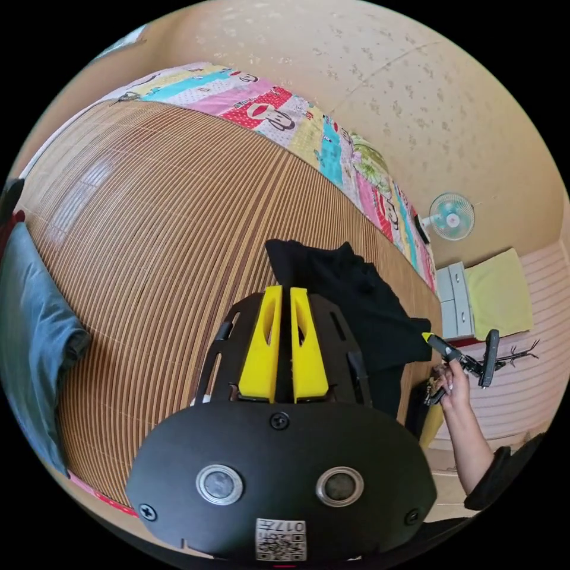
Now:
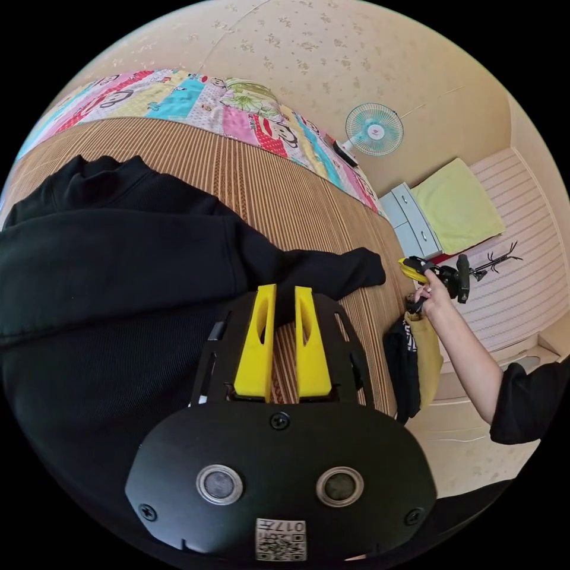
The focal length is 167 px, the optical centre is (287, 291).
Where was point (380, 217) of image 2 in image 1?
[434, 296]
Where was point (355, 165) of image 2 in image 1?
[428, 243]
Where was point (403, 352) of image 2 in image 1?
[420, 404]
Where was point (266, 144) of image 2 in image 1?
[382, 225]
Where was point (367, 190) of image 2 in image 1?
[431, 269]
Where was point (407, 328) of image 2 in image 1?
[429, 387]
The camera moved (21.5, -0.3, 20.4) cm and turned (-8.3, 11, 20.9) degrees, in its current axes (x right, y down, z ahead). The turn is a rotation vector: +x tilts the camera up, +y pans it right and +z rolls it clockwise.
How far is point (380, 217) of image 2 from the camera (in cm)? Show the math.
Same point in image 1: (434, 296)
Lens distortion: too large to triangulate
Estimated depth: about 80.2 cm
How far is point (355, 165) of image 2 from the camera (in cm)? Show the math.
Same point in image 1: (428, 243)
Lens distortion: too large to triangulate
Estimated depth: about 92.2 cm
